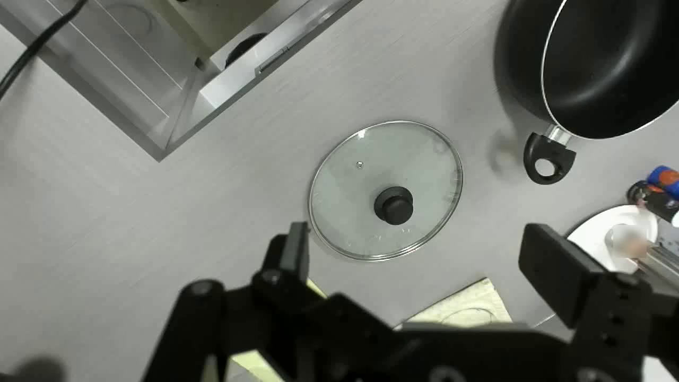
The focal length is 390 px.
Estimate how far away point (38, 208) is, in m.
0.511
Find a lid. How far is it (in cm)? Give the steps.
Position in the image: (388, 179)
Endpoints: (330, 246), (442, 134)
Span in pixels = √((442 - 330)² + (246 - 134)²) = 158 px
True span ≈ 24.9 cm
Distance = focal length × true span / span in pixels = 390 × 24.9 / 158 = 61.5 cm
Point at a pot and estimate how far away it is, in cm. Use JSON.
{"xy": [590, 51], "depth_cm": 55.2}
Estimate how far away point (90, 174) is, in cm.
50.2
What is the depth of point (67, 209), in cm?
52.0
